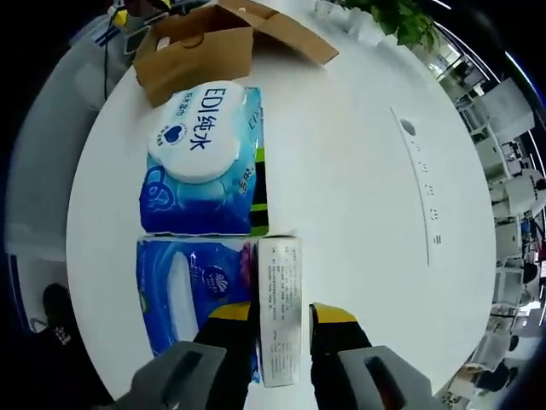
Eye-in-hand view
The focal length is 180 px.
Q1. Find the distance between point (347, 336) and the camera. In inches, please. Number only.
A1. 3

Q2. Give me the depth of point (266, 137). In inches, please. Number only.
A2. 8

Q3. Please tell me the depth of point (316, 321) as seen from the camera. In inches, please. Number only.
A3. 3

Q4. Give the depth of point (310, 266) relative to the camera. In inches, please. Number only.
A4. 7

